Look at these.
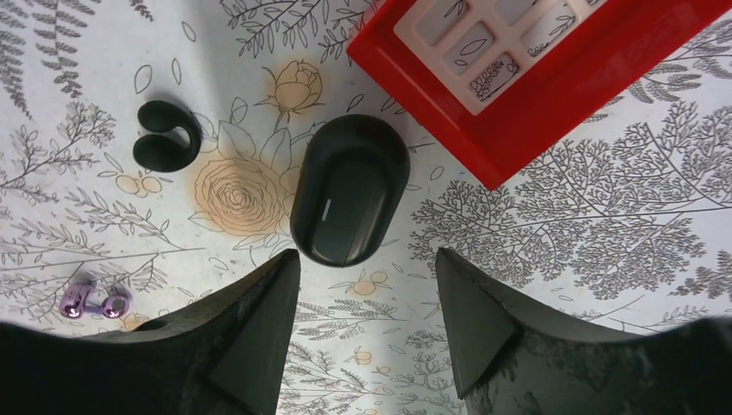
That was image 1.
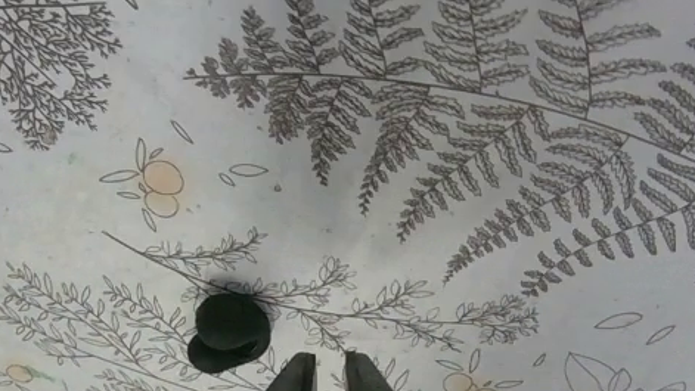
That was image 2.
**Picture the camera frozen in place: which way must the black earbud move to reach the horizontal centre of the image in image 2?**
right

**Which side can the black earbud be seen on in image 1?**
left

